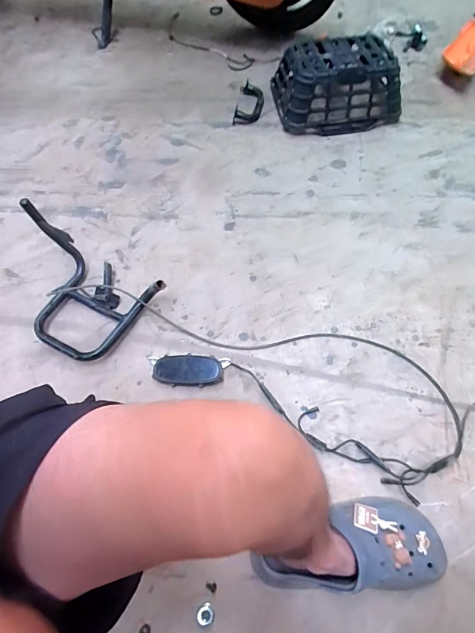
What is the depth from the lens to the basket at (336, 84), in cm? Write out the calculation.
Edge pixels: (270, 84), (400, 84)
Actual size across the line of sight ≈ 33.6 cm
Size in the image = 400 − 270 = 130 px
Focal length ≈ 370 px
Distance from the camera = focal length × actual size ÷ size in the image = 370 × 33.6 ÷ 130 = 95.6 cm
